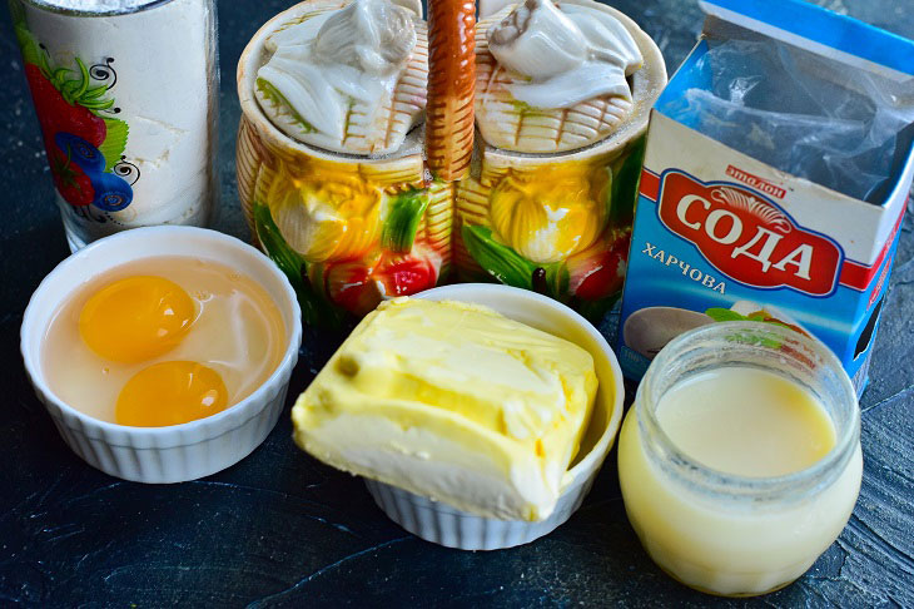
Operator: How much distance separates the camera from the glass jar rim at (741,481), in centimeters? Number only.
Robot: 57
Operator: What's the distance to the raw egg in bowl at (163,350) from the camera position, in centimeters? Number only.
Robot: 66
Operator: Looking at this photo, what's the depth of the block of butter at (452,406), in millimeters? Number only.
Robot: 589
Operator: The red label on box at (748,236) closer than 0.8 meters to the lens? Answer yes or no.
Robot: yes
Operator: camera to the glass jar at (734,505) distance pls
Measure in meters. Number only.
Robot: 0.58
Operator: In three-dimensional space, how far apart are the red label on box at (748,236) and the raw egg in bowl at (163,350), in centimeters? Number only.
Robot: 20
